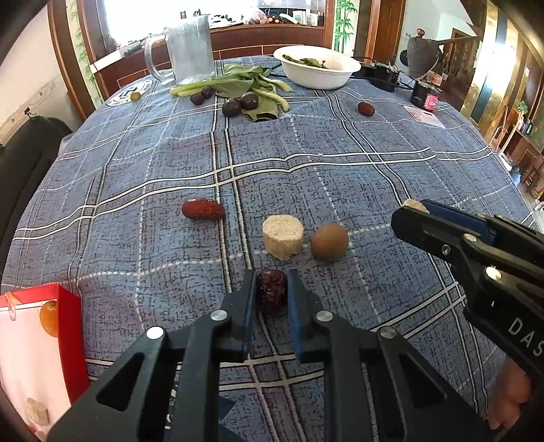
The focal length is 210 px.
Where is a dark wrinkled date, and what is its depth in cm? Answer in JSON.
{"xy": [271, 291], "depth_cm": 10.9}
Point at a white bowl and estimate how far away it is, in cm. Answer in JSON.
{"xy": [316, 71], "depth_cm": 24.0}
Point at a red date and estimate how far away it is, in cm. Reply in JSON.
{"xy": [203, 208], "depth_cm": 14.5}
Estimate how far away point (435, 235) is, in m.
0.072
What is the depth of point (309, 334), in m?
0.070
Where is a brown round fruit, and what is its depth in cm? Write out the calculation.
Position in the image: (330, 241)
Edges: (329, 222), (329, 262)
Span in the image = 262 − 222 = 40 px
Actual span ≈ 2.5 cm
Depth = focal length × actual span / span in the image = 210 × 2.5 / 40 = 13.1 cm
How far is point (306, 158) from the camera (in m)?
0.183
